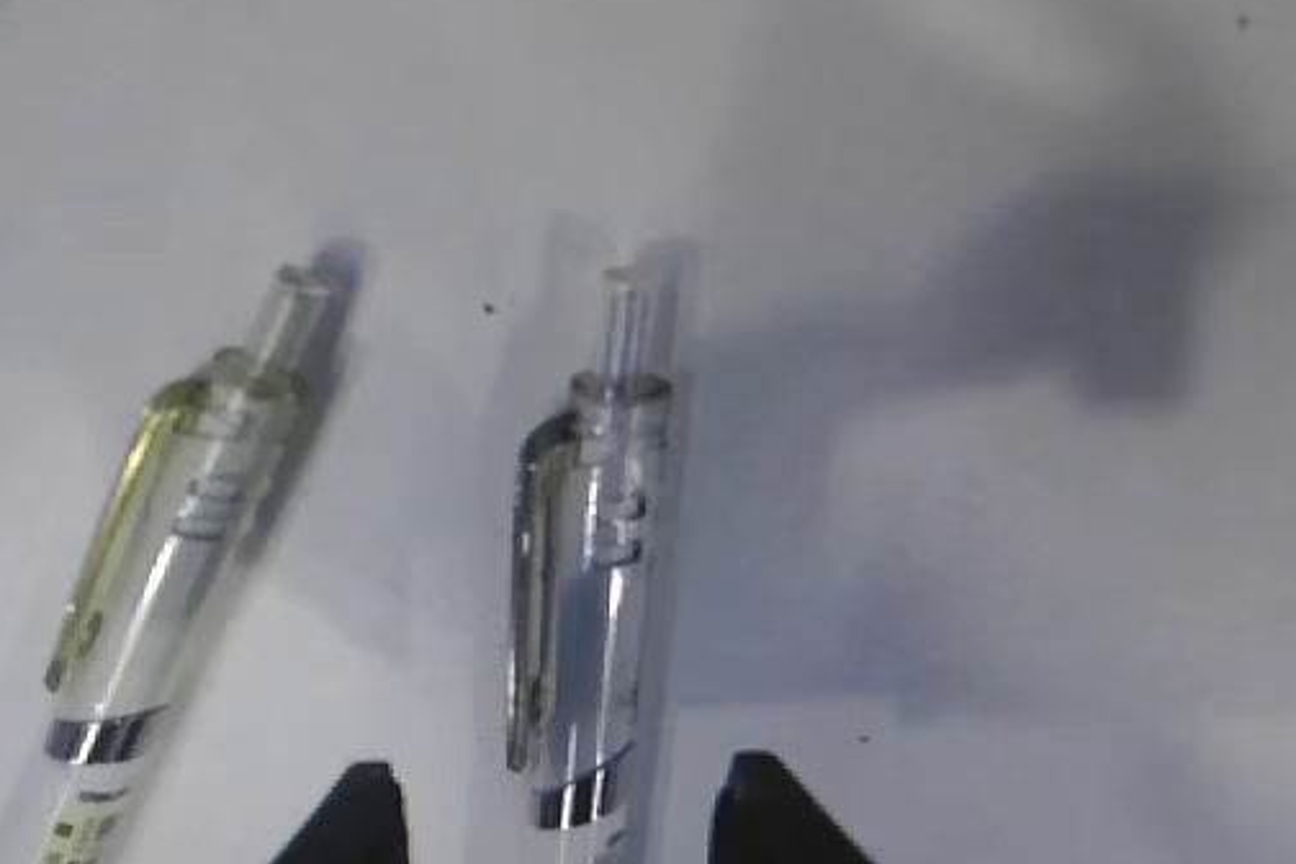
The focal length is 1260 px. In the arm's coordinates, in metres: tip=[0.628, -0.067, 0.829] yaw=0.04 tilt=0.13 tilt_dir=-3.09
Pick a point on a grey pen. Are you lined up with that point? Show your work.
Grey pen: at (587, 811)
Where the gripper would land: (566, 685)
Error right in the picture ≈ 0.003 m
Error up in the picture ≈ -0.015 m
Picture right, in the arm's axes = (cos(yaw), sin(yaw)) = (cos(0.04), sin(0.04)) = (0.999, 0.040)
Picture up, in the arm's axes = (-sin(yaw), cos(yaw)) = (-0.040, 0.999)
Move = error right × picture right + error up × picture up = 0.003 × (0.999, 0.040) + (-0.015) × (-0.040, 0.999) = (0.004, -0.015) m
Goal = tip + move = (0.628, -0.067) + (0.004, -0.015) = (0.632, -0.082) m
Length of the move = √(0.004² + (-0.015)²) = 0.016 m
Lined up (within 0.02 m)? 0.016 < 0.02, so yes
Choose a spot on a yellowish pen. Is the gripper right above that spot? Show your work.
Yellowish pen: at (122, 705)
Where the gripper would land: (566, 685)
Error right in the picture ≈ -0.050 m
Error up in the picture ≈ -0.005 m
Picture right, in the arm's axes = (cos(yaw), sin(yaw)) = (cos(0.04), sin(0.04)) = (0.999, 0.040)
Picture up, in the arm's axes = (-sin(yaw), cos(yaw)) = (-0.040, 0.999)
Move = error right × picture right + error up × picture up = -0.050 × (0.999, 0.040) + (-0.005) × (-0.040, 0.999) = (-0.050, -0.007) m
Goal = tip + move = (0.628, -0.067) + (-0.050, -0.007) = (0.578, -0.074) m
Length of the move = √((-0.050)² + (-0.007)²) = 0.050 m
Lined up (within 0.02 m)? 0.050 ≥ 0.02, so no
